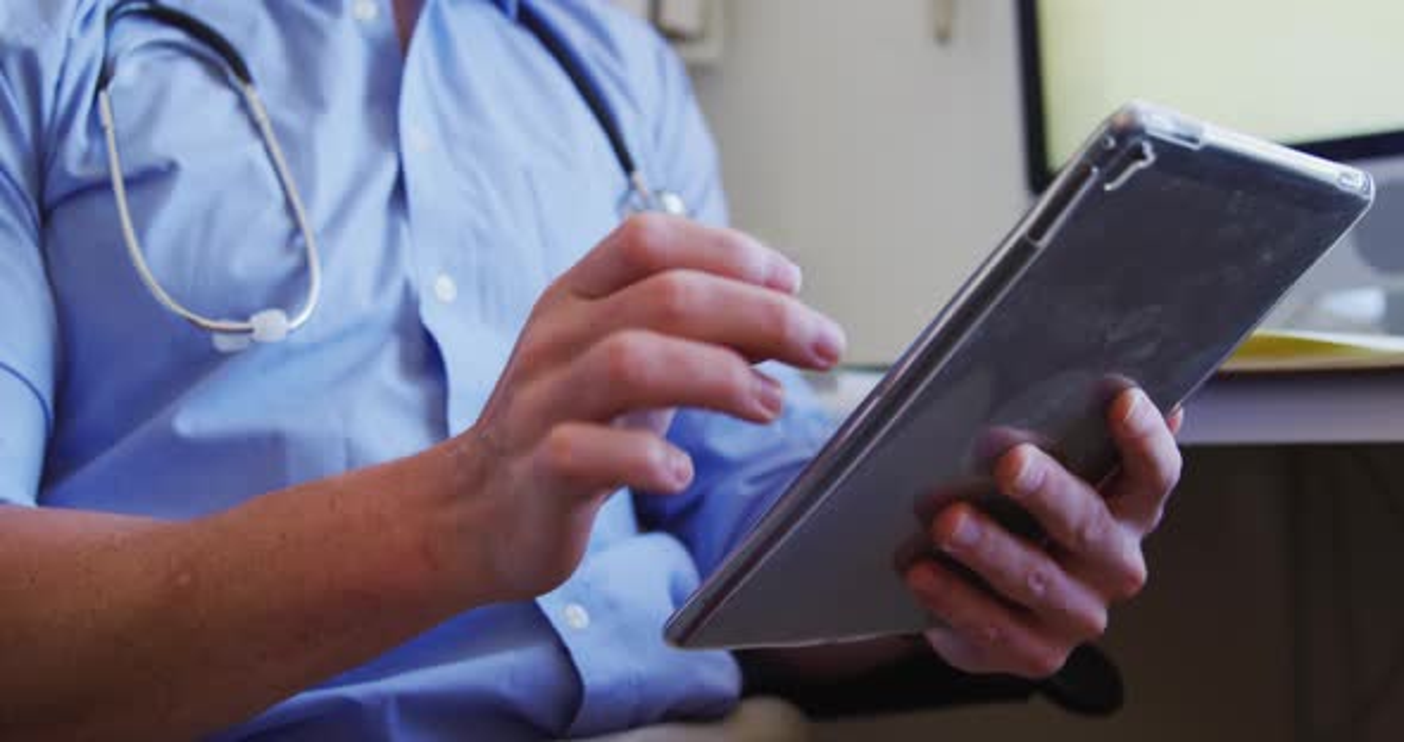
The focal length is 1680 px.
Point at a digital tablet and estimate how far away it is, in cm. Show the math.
Pixel: (1036, 362)
Endpoints: (674, 643), (1298, 153)
Apparent size = √((1298 - 674)² + (643 - 153)²) = 793 px
True size ≈ 25.5 cm
Distance = focal length × true size / apparent size = 1680 × 25.5 / 793 = 54.0 cm
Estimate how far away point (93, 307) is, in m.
0.687
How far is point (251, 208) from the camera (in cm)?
71.6
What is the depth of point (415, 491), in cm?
51.5
